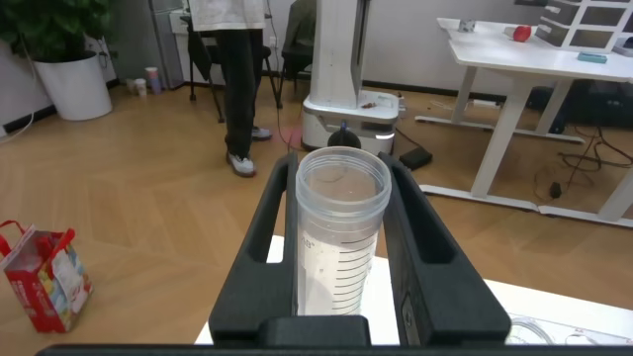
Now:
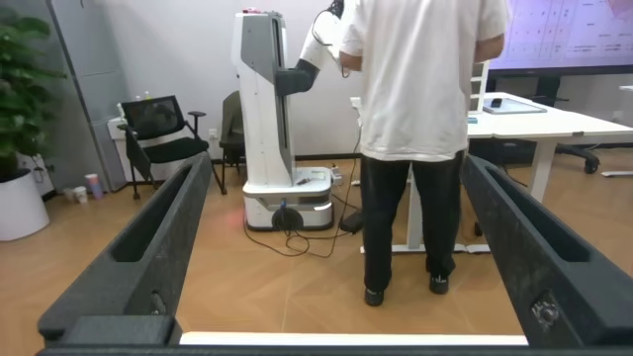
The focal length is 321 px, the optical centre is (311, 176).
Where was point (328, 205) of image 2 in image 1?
[391, 135]
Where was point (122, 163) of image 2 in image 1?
[180, 61]
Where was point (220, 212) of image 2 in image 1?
[274, 125]
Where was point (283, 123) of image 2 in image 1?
[360, 34]
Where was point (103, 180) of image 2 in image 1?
[162, 75]
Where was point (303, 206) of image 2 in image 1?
[364, 132]
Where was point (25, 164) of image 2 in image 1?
[91, 47]
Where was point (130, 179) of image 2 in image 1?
[187, 79]
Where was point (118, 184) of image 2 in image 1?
[175, 82]
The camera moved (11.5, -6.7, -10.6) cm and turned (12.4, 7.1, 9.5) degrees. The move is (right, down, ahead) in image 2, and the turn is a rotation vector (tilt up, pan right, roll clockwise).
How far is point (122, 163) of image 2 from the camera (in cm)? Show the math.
Match in image 1: (180, 61)
Lens distortion: small
Corrected for the turn = (180, 61) rotated by (-12.4, -7.1, -9.5) degrees = (126, 156)
Shift in y = 156 - 163 = -7 px, too small to triangulate
Estimated depth: about 293.1 cm
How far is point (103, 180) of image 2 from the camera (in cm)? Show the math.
Match in image 1: (162, 75)
Lens distortion: small
Corrected for the turn = (162, 75) rotated by (-12.4, -7.1, -9.5) degrees = (107, 173)
Shift in y = 173 - 180 = -7 px, too small to triangulate
Estimated depth: about 279.6 cm
